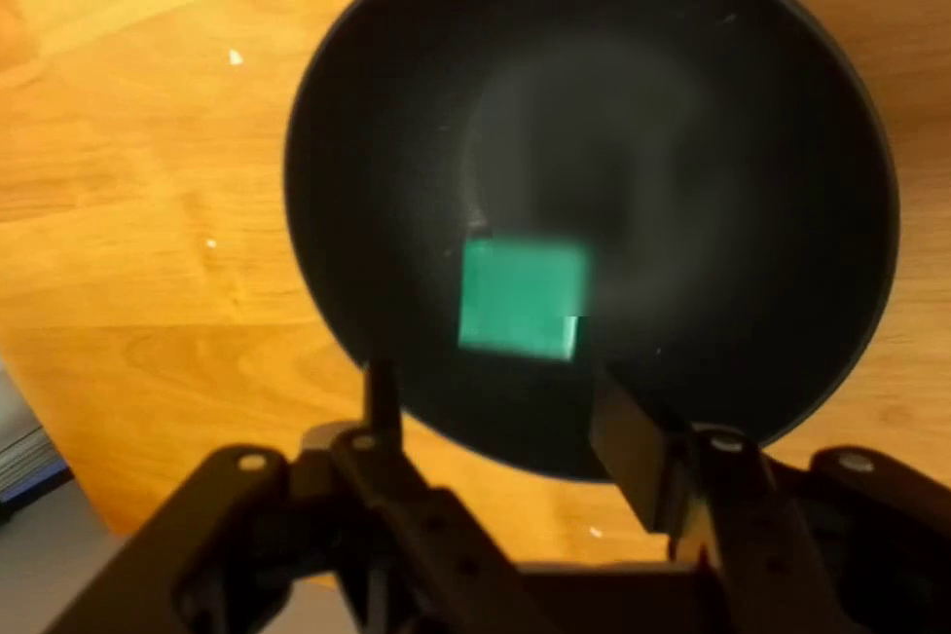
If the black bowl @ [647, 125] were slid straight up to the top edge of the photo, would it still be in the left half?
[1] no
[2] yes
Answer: [1]
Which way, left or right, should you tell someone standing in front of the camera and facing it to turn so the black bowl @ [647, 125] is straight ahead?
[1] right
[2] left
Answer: [2]
